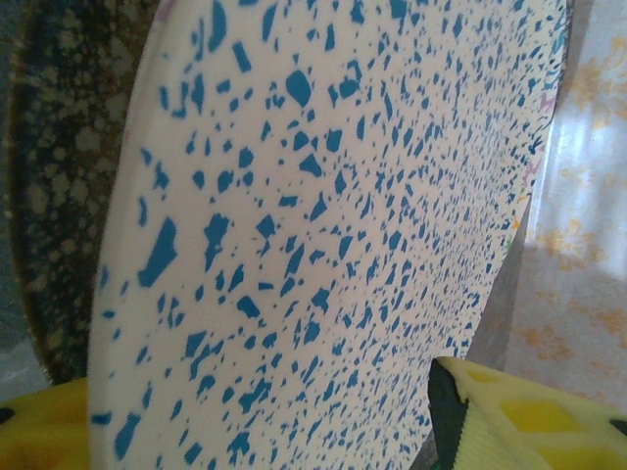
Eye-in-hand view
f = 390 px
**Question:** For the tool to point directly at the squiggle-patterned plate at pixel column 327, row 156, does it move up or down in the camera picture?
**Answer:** up

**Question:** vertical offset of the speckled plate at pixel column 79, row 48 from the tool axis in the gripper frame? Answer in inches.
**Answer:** up by 2.9

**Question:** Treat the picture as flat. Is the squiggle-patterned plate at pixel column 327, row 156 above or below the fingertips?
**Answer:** above

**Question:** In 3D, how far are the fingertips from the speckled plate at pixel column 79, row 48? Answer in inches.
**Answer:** 3.3

